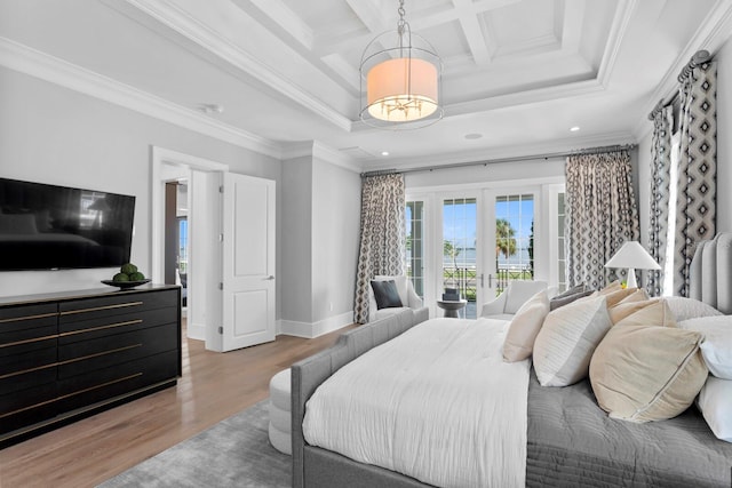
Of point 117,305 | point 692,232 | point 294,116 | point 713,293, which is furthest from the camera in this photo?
point 294,116

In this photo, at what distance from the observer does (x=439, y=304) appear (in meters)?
4.81

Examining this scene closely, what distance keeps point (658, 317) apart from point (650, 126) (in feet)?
10.7

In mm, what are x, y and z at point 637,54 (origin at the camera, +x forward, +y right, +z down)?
(2812, 2010, -1405)

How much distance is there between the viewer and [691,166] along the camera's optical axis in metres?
2.49

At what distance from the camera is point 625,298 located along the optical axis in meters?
2.10

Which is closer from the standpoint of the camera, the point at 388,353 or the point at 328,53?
the point at 388,353

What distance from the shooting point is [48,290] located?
2.94 meters

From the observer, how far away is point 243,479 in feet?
6.57

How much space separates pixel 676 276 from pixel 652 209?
1.28 metres

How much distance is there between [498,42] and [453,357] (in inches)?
112

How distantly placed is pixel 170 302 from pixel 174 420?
3.44ft

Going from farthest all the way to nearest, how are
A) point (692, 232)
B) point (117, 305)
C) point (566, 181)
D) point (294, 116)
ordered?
1. point (566, 181)
2. point (294, 116)
3. point (117, 305)
4. point (692, 232)

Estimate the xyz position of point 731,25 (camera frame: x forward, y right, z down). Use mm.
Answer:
(2186, 2102, -1256)

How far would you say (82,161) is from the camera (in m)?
3.16

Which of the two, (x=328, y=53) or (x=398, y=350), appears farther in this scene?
(x=328, y=53)

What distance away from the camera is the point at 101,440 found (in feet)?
8.00

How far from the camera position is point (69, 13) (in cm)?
234

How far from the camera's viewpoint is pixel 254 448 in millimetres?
2316

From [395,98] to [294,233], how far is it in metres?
3.32

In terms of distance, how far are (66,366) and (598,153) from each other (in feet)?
18.7

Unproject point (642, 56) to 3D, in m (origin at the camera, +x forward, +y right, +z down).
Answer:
(2.84, 2.07, -1.40)
